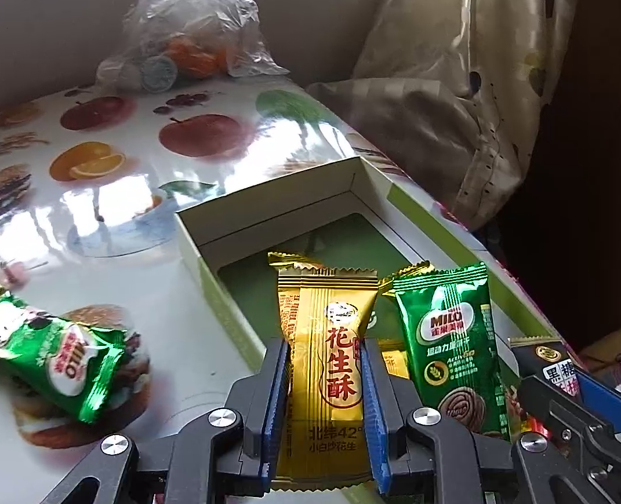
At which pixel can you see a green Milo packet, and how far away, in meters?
[451,343], 0.166 meters

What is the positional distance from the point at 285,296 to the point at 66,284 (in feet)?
0.526

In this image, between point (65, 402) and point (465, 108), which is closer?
point (65, 402)

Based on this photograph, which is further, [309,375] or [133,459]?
[309,375]

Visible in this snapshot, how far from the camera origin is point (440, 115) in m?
0.544

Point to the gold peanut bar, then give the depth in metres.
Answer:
[326,368], 0.107 metres

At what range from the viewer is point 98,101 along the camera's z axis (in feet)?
1.156

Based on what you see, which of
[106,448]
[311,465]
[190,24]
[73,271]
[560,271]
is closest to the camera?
[106,448]

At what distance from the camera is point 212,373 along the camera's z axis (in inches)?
6.83

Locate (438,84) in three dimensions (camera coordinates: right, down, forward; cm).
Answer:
(21.8, -28.9, 53.8)

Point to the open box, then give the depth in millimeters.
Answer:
(229, 302), 162 millimeters

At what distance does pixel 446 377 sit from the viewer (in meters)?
0.159

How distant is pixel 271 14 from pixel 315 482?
622 mm

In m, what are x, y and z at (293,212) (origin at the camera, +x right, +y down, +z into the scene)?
(-0.013, -0.029, 0.258)

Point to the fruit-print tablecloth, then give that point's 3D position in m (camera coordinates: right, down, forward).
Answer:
(101, 194), at (-0.167, -0.047, 0.248)

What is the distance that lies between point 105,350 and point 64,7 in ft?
1.567

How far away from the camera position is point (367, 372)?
0.320 ft

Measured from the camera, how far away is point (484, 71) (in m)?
0.466

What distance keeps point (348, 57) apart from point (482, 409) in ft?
2.167

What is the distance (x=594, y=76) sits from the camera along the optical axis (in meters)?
0.464

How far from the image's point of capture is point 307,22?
0.538m

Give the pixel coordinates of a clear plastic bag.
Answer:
(188,21)
